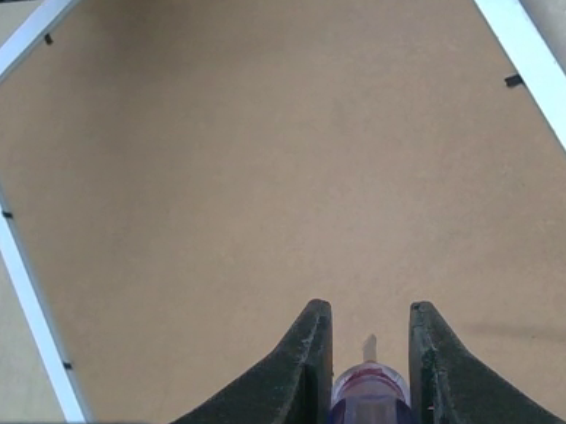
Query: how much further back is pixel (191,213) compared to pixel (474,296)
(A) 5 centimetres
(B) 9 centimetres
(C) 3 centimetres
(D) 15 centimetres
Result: B
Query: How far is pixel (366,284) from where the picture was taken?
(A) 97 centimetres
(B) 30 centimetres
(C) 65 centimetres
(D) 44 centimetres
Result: B
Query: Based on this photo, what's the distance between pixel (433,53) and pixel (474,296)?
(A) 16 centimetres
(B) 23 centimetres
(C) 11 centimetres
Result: C
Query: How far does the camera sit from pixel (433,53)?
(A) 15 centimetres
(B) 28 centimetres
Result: B
